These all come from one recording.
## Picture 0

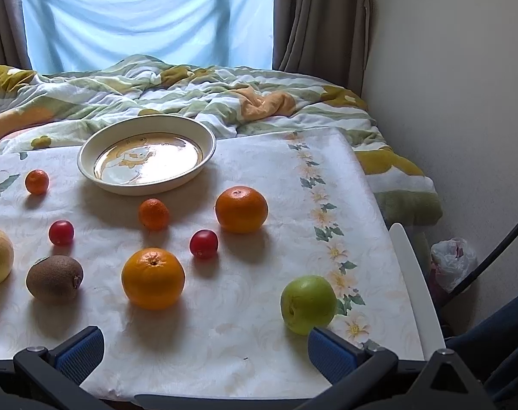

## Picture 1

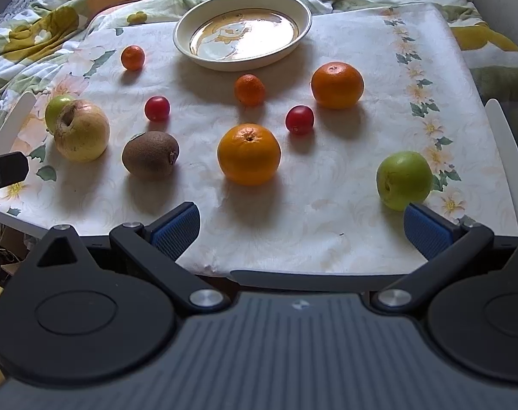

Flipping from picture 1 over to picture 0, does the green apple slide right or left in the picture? left
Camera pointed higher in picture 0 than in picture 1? yes
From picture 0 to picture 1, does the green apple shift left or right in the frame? right
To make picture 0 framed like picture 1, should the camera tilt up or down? down
